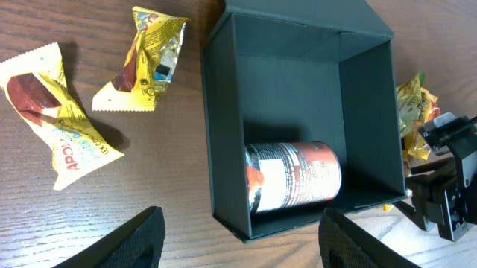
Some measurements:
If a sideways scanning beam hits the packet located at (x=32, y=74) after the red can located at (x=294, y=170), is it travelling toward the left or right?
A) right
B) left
B
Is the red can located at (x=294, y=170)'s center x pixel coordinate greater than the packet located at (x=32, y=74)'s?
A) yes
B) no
A
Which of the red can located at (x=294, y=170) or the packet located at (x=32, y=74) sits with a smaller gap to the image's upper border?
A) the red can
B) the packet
B
